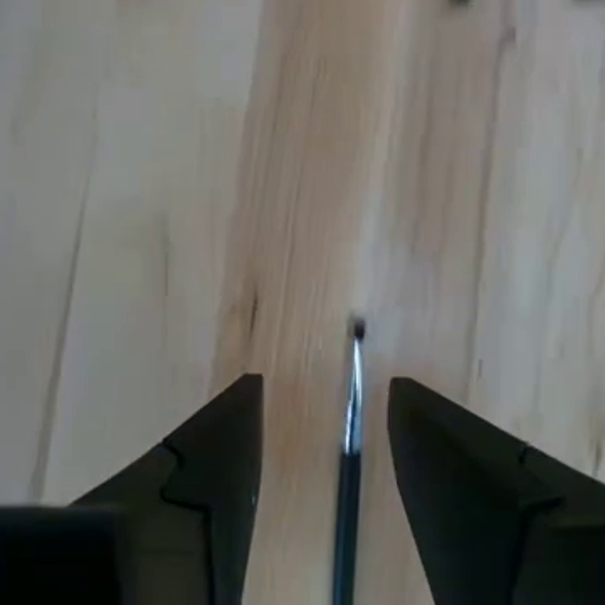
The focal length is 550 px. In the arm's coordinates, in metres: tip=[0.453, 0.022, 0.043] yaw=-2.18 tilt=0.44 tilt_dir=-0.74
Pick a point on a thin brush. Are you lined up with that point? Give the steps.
Thin brush: at (350, 419)
Going straight down, the gripper lands at: (300, 381)
Error right in the image ≈ 0.015 m
Error up in the image ≈ -0.011 m
Image right, in the arm's axes = (cos(yaw), sin(yaw)) = (cos(-2.18), sin(-2.18)) = (-0.572, -0.820)
Image up, in the arm's axes = (-sin(yaw), cos(yaw)) = (0.820, -0.572)
Move = error right * image right + error up * image up = 0.015 * (-0.572, -0.820) + (-0.011) * (0.820, -0.572) = (-0.018, -0.006) m
New position = tip + move = (0.453, 0.022) + (-0.018, -0.006) = (0.435, 0.016) m
Distance to move = sqrt((-0.018)^2 + (-0.006)^2) = 0.019 m
Lined up (within 0.02 m)? 0.019 < 0.02, so yes
